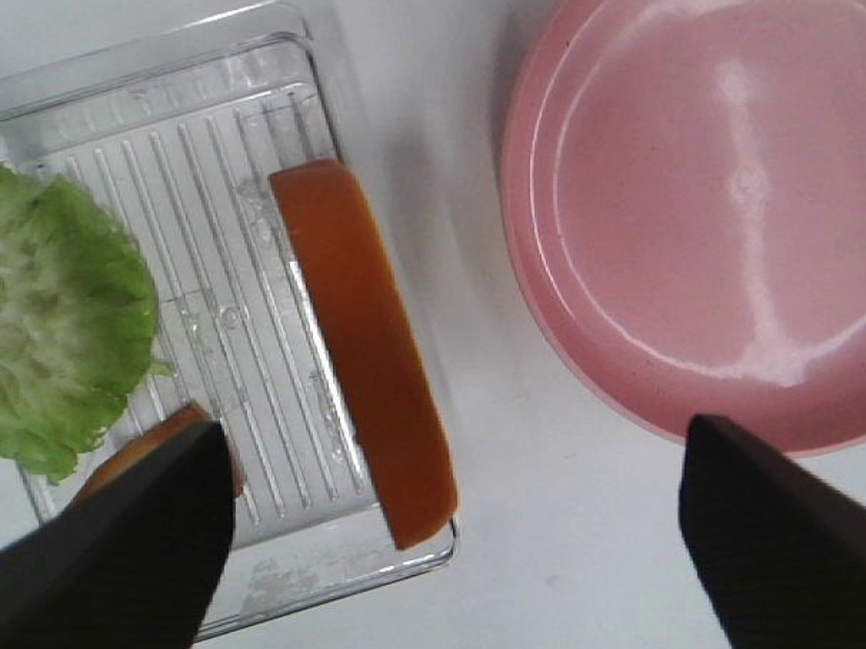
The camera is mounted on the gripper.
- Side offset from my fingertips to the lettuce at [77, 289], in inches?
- 5.5 in left or so.
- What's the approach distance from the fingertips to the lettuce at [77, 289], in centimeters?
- The lettuce at [77, 289] is 14.8 cm ahead.
